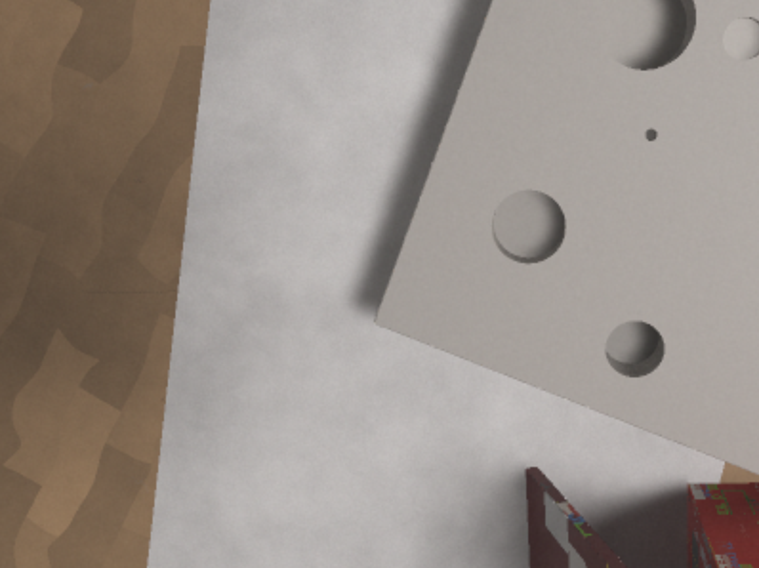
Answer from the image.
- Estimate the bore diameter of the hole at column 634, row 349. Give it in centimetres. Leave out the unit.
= 2.2
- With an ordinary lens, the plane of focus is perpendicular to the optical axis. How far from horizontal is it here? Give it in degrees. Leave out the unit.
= 15
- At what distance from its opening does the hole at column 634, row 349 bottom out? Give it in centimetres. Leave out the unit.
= 1.9
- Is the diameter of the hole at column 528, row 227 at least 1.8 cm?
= yes
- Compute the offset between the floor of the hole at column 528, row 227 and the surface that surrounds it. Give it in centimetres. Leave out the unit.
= 1.3
